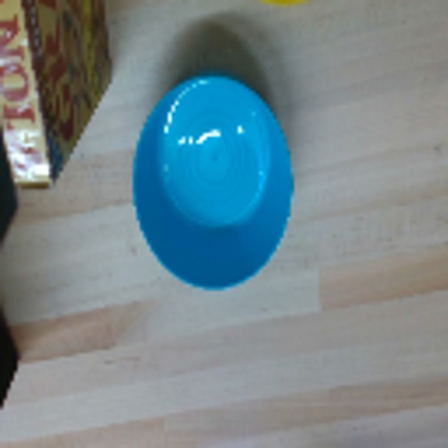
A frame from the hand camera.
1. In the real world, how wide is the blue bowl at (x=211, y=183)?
11.9 cm
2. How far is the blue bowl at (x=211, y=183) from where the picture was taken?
35.3 cm
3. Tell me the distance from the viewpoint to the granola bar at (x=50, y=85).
22.9 cm
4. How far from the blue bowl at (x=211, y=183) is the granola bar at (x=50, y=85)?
15.1 cm
